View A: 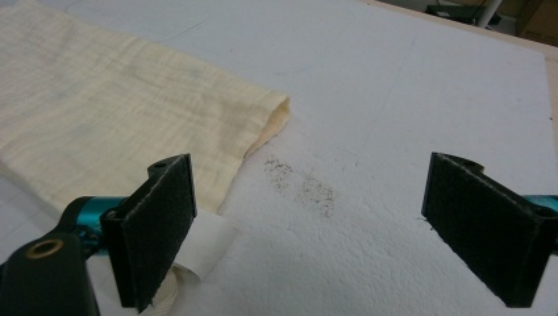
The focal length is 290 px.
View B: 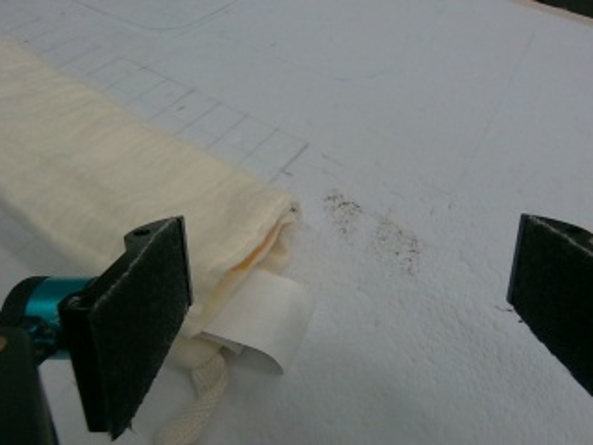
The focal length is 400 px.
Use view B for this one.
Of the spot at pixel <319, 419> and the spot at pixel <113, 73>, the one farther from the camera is the spot at pixel <113, 73>.
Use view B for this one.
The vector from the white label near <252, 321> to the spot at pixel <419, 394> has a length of sixty-one millimetres.
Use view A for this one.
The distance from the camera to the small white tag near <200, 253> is one hundred forty millimetres.
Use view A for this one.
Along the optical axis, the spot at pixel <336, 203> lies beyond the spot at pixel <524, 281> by one hundred one millimetres.
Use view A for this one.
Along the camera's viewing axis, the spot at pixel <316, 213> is one hundred fifty-nine millimetres out.
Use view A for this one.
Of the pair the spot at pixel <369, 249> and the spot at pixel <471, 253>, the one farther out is the spot at pixel <369, 249>.
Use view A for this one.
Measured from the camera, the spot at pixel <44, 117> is one hundred ninety-six millimetres away.
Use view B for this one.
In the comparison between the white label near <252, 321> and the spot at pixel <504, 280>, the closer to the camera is the white label near <252, 321>.
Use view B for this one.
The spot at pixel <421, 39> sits two hundred eighty-four millimetres from the camera.
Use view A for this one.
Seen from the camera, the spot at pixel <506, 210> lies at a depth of sixty-six millimetres.
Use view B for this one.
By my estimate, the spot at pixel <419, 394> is one hundred thirty-four millimetres from the camera.
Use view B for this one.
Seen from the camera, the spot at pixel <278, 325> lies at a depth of one hundred forty-three millimetres.
